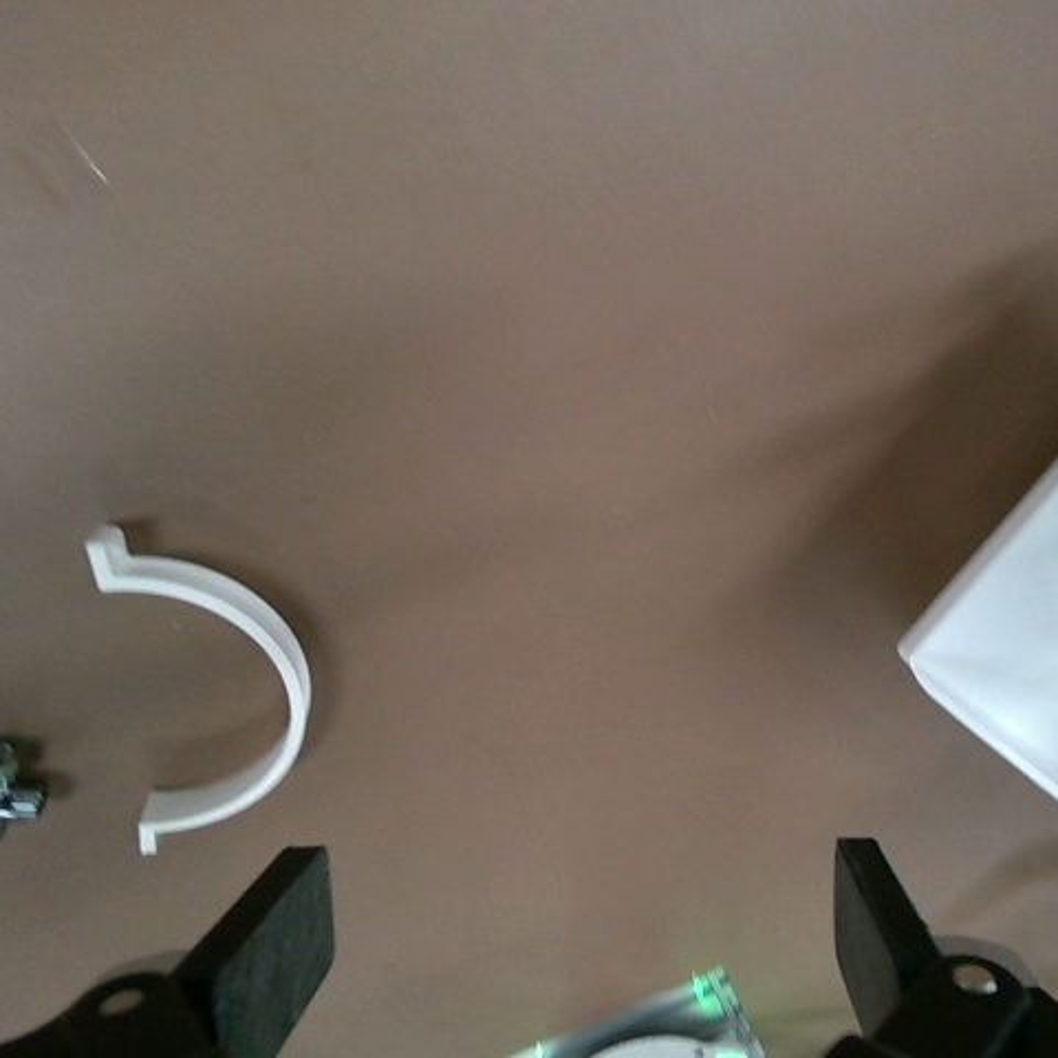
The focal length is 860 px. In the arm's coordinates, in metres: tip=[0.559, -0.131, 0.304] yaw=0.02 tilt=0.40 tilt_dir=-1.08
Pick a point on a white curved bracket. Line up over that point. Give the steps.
White curved bracket: pixel (122, 574)
Spot straight below the gripper: (505, 413)
Error right in the image ≈ -0.193 m
Error up in the image ≈ -0.060 m
Image right, in the arm's axes = (cos(yaw), sin(yaw)) = (cos(0.02), sin(0.02)) = (1.000, 0.020)
Image up, in the arm's axes = (-sin(yaw), cos(yaw)) = (-0.020, 1.000)
Move = error right × image right + error up × image up = -0.193 × (1.000, 0.020) + (-0.060) × (-0.020, 1.000) = (-0.192, -0.064) m
Target = tip + move = (0.559, -0.131) + (-0.192, -0.064) = (0.367, -0.195) m
Distance to move = √((-0.192)² + (-0.064)²) = 0.202 m
Lined up already (within 0.02 m)? 0.202 ≥ 0.02, so no
